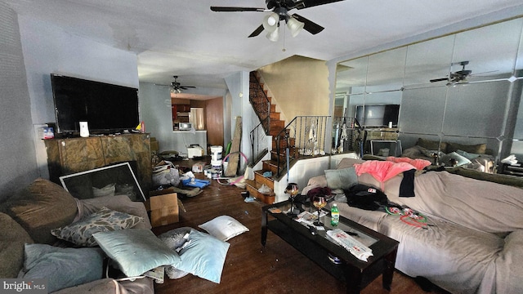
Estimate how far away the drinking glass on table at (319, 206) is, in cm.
199.3
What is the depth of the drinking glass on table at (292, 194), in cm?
219.3
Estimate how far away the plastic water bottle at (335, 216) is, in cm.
197.8
